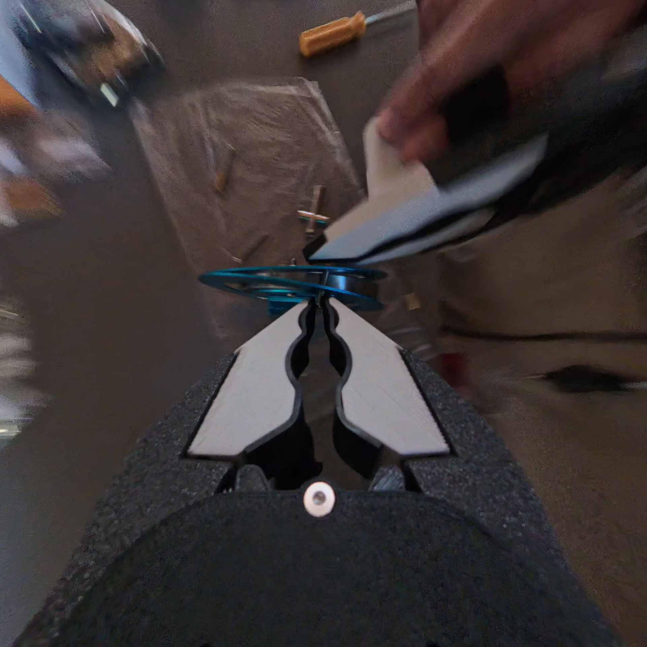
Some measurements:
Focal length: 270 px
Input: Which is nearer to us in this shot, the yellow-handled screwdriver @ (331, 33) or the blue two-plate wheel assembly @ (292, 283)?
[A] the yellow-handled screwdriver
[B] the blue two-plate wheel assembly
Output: B
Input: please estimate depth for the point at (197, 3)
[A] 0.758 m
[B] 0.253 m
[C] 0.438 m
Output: B
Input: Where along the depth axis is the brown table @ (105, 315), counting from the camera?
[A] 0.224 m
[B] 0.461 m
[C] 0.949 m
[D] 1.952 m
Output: A
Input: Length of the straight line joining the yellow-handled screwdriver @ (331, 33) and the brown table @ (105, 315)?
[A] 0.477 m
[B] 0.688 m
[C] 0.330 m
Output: C
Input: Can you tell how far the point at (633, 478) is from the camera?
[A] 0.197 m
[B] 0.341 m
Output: A
